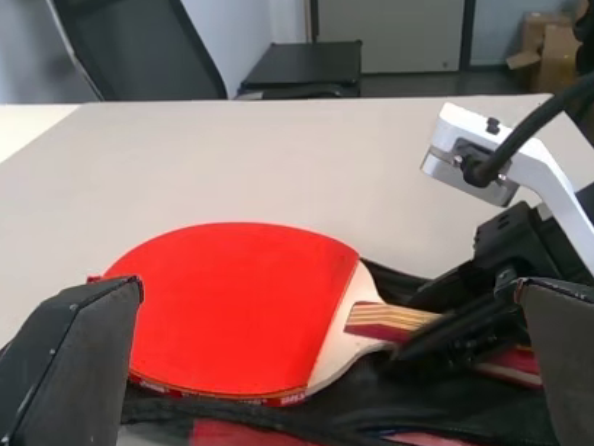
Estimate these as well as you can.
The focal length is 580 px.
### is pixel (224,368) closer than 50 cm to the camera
yes

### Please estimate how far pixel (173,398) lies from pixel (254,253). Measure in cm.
Approximately 11.8 cm.

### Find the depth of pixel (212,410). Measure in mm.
It's 267 mm away.

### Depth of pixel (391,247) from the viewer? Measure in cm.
41.4 cm.

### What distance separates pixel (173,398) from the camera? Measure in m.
Maybe 0.277 m.

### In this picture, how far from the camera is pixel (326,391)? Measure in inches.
Depth: 11.0 in.

